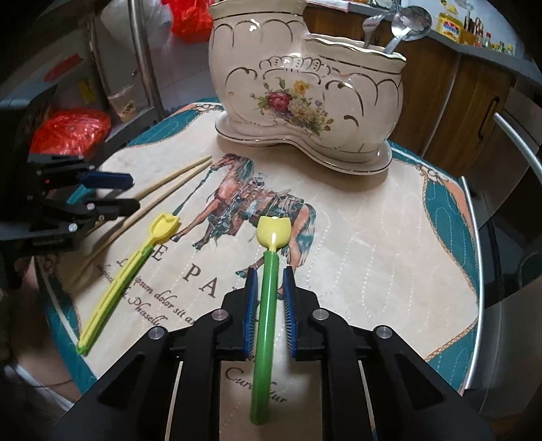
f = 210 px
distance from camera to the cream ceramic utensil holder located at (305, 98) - 13.1 centimeters
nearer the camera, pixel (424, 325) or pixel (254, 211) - pixel (424, 325)
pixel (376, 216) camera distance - 15.4 centimeters
